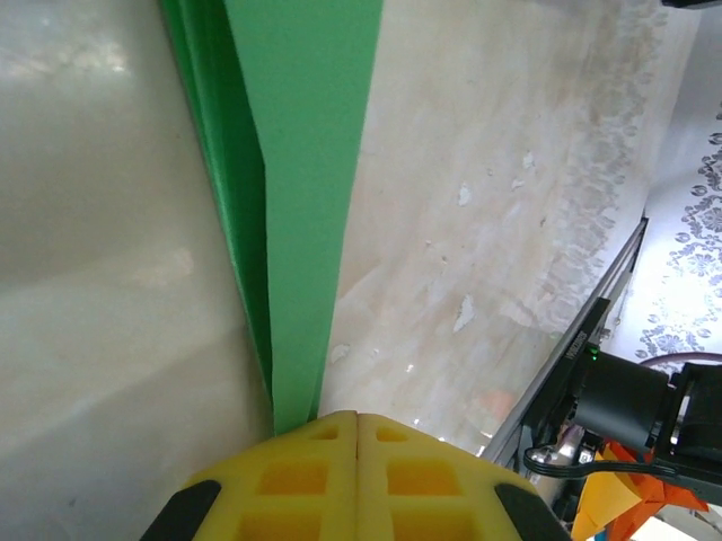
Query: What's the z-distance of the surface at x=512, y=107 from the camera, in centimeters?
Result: About 12.7 cm.
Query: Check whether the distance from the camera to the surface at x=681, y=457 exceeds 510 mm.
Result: Nope.
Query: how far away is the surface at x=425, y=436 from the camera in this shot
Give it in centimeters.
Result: About 8.0 cm.
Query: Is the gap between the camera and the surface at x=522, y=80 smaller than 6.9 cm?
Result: Nope.
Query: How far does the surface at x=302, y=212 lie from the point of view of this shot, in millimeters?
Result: About 67 mm.
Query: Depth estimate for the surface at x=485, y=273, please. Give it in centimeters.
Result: About 14.9 cm.
